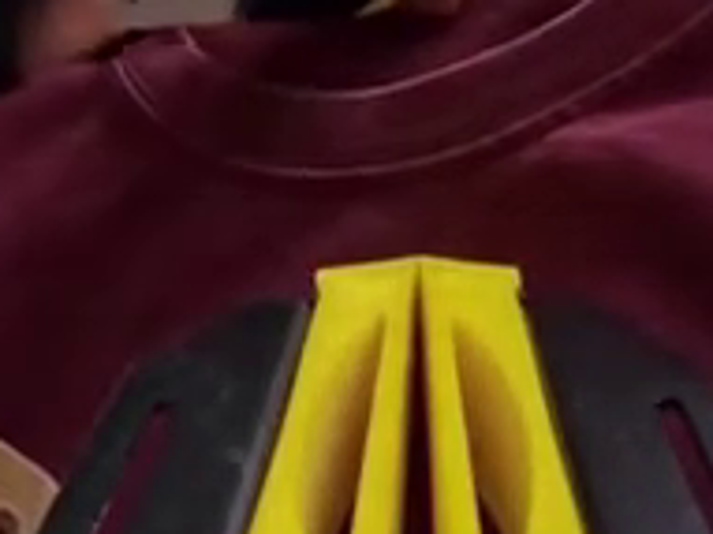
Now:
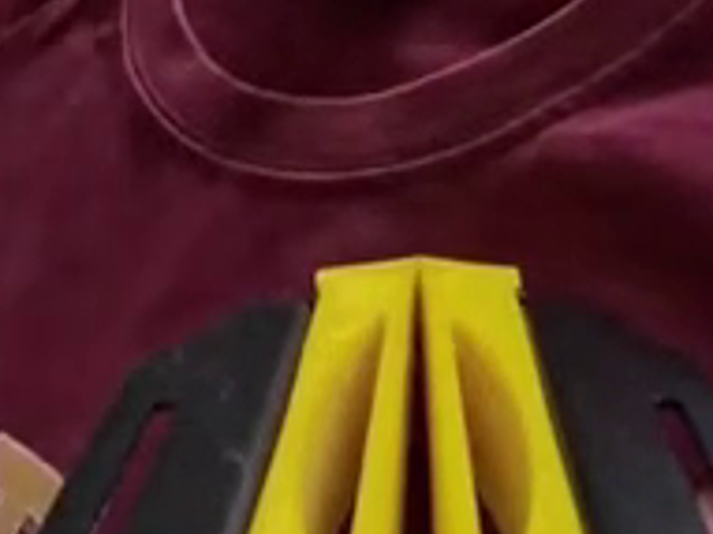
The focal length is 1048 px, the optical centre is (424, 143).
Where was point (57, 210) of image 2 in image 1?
[31, 190]
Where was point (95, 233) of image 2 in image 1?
[72, 215]
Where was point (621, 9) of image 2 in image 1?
[627, 13]
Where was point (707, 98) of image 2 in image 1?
out of view
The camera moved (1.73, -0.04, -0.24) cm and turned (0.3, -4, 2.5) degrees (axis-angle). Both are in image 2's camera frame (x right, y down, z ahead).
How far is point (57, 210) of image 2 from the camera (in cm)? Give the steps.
Same point in image 1: (31, 190)
Lens distortion: too large to triangulate
Estimated depth ≈ 31.1 cm
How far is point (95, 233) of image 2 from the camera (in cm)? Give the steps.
Same point in image 1: (72, 215)
Lens distortion: too large to triangulate
Estimated depth ≈ 29.8 cm
